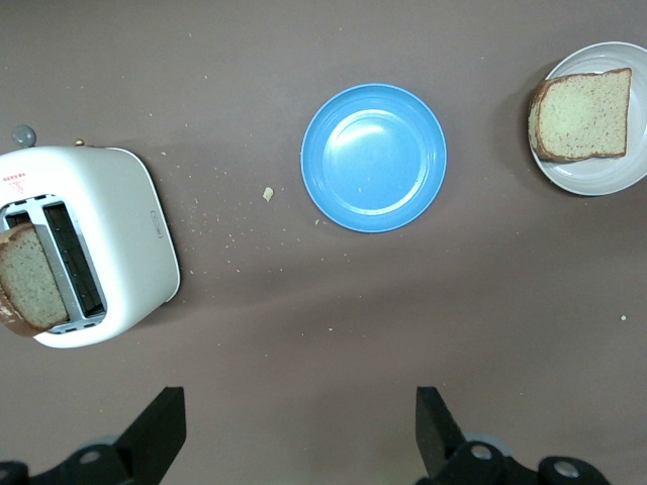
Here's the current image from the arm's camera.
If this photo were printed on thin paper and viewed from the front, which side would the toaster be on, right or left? Left
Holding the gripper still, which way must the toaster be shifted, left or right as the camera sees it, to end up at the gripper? Right
